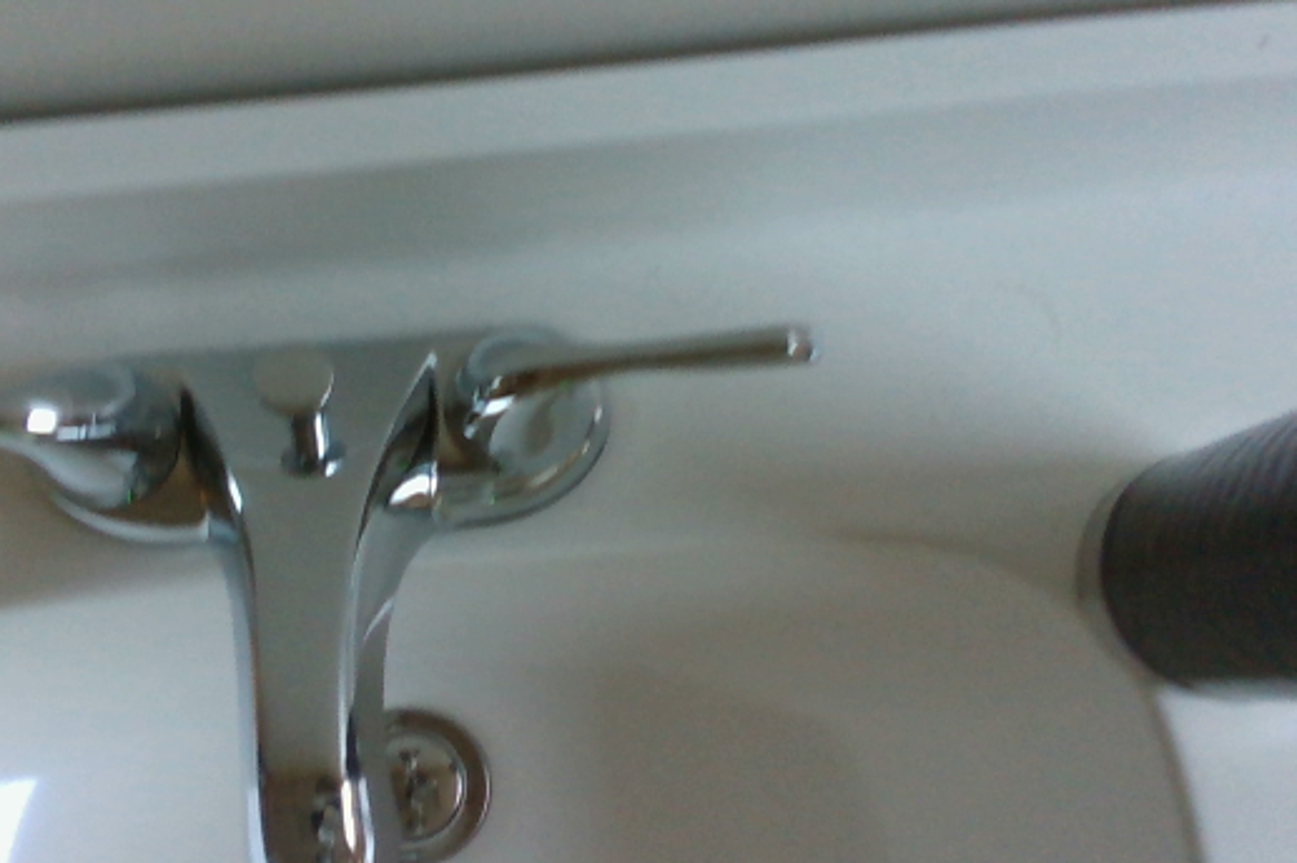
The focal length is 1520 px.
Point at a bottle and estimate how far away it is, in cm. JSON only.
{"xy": [1207, 578], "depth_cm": 33.2}
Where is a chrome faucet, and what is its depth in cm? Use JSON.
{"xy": [307, 613], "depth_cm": 32.0}
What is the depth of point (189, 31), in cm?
34.3
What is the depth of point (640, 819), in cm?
37.3
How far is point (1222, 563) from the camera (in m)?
0.33
